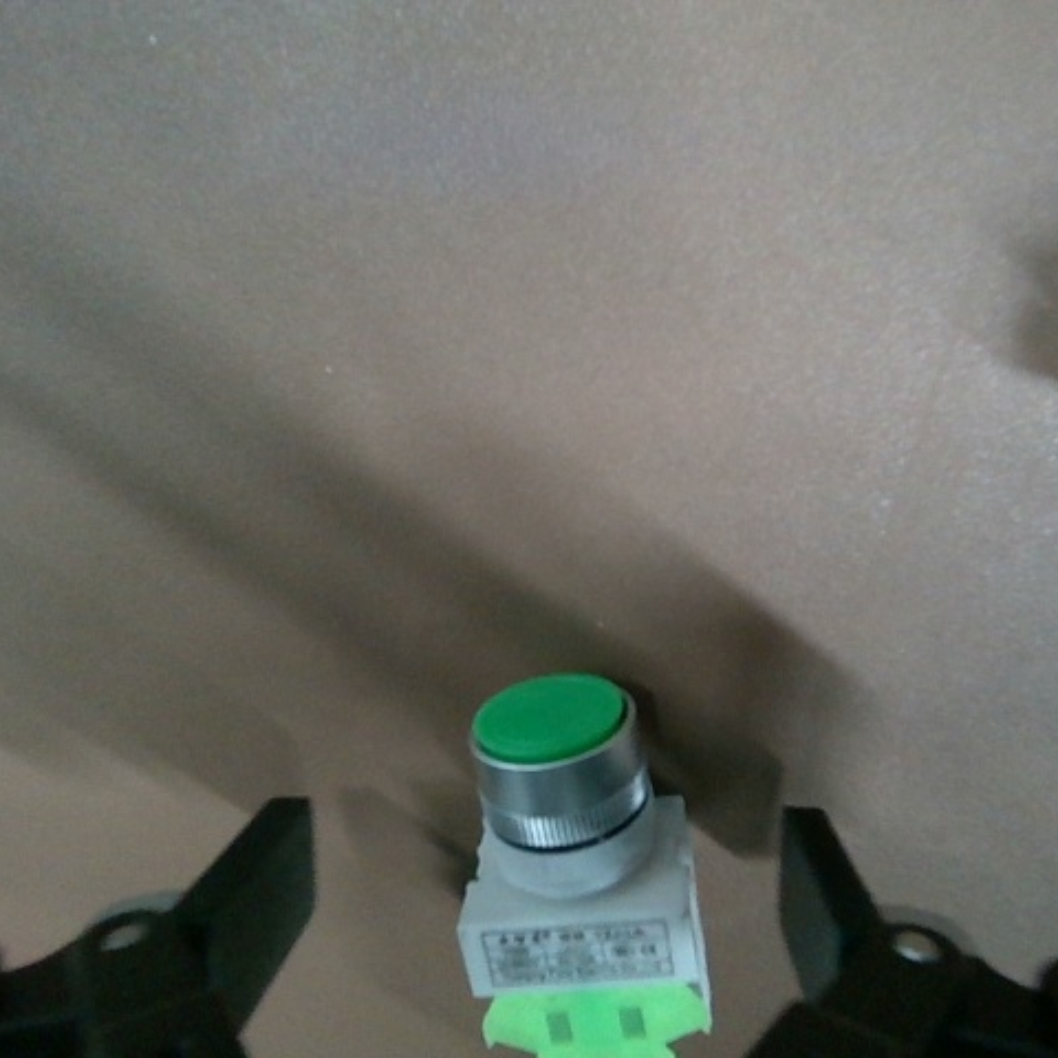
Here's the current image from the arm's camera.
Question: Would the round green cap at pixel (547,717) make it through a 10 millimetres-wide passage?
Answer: No

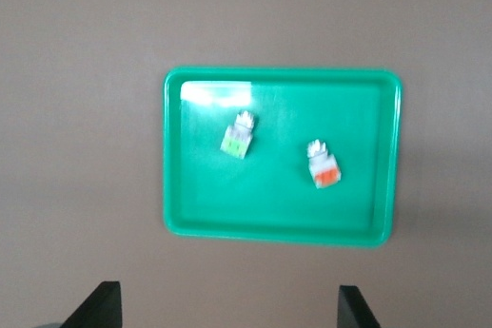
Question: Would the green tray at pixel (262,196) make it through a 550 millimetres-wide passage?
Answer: Yes

